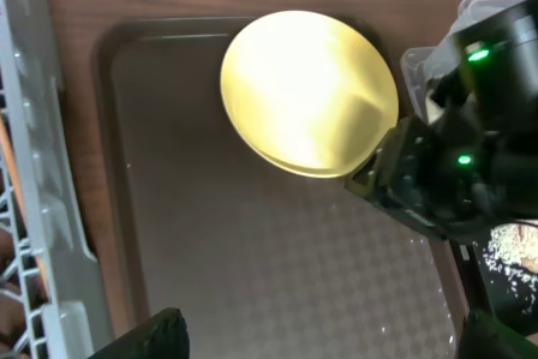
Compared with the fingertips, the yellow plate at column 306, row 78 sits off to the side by 13 mm left.
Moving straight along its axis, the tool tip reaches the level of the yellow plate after 351 mm.
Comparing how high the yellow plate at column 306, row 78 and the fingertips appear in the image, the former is higher.
